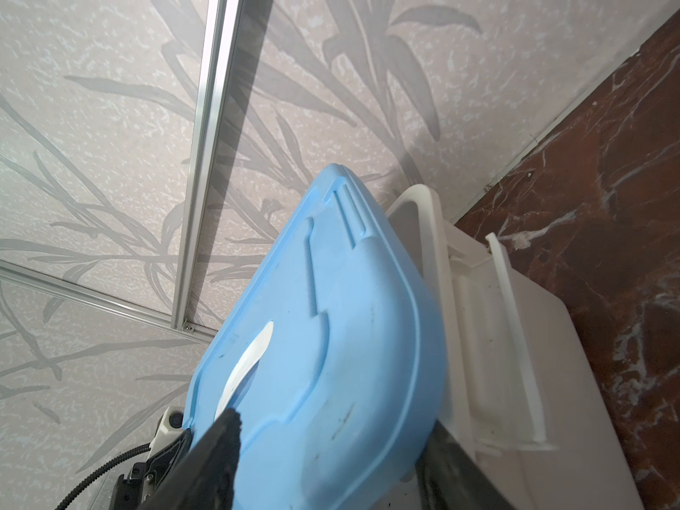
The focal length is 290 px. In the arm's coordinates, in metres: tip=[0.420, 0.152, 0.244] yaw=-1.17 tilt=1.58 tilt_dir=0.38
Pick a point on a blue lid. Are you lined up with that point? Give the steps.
Blue lid: pixel (336, 400)
Spot straight below the gripper: (335, 426)
Offset right in the picture ≈ 0.000 m
Offset up in the picture ≈ 0.009 m
Picture right, in the arm's axes = (cos(yaw), sin(yaw)) = (cos(-1.17), sin(-1.17)) = (0.390, -0.921)
Picture up, in the arm's axes = (-sin(yaw), cos(yaw)) = (0.921, 0.390)
Move = offset right * picture right + offset up * picture up = 0.000 * (0.390, -0.921) + 0.009 * (0.921, 0.390) = (0.008, 0.004) m
Goal = tip + move = (0.420, 0.152) + (0.008, 0.004) = (0.428, 0.156) m
Length of the move = sqrt(0.008^2 + 0.004^2) = 0.009 m
Lined up (within 0.02 m)? 0.009 < 0.02, so yes
